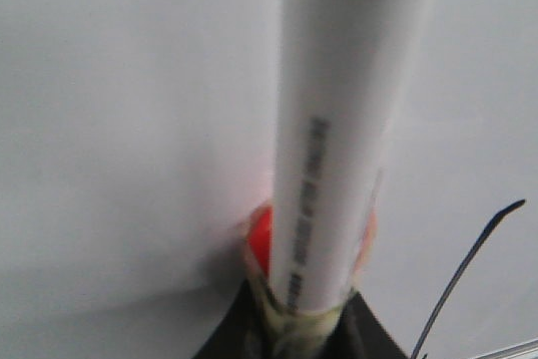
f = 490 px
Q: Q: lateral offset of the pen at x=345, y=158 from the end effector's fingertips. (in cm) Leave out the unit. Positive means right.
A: +0.5
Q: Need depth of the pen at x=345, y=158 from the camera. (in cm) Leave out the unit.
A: 5.7
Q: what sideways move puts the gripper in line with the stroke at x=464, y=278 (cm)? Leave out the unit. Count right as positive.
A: +5.6
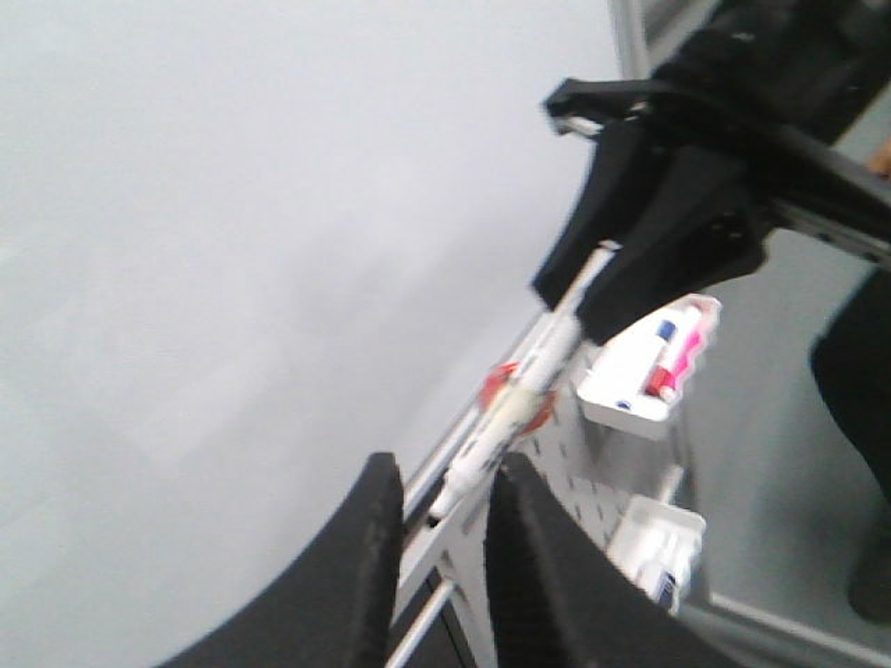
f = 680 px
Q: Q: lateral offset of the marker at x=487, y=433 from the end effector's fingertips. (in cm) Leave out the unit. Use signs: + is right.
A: +1.7
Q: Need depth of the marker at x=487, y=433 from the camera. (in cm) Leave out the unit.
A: 24.6
